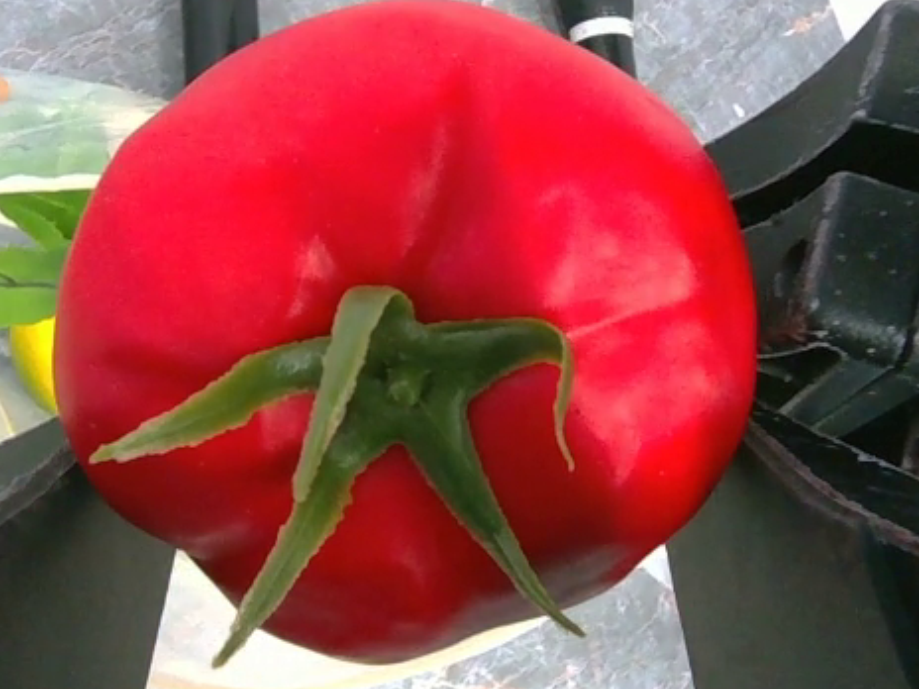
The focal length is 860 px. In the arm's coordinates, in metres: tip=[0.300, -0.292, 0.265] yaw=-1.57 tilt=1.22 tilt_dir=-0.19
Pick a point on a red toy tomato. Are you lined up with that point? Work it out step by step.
Red toy tomato: pixel (410, 220)
Where the gripper would land if lowered vertically: (422, 368)
Error right in the picture ≈ -0.032 m
Error up in the picture ≈ 0.004 m
Picture right, in the arm's axes = (cos(yaw), sin(yaw)) = (cos(-1.57), sin(-1.57)) = (0.001, -1.000)
Picture up, in the arm's axes = (-sin(yaw), cos(yaw)) = (1.000, 0.001)
Move = error right × picture right + error up × picture up = -0.032 × (0.001, -1.000) + 0.004 × (1.000, 0.001) = (0.004, 0.032) m
Target = tip + move = (0.300, -0.292) + (0.004, 0.032) = (0.304, -0.260) m
Length of the move = √(0.004² + 0.032²) = 0.032 m
Lined up (within 0.02 m)? 0.032 ≥ 0.02, so no
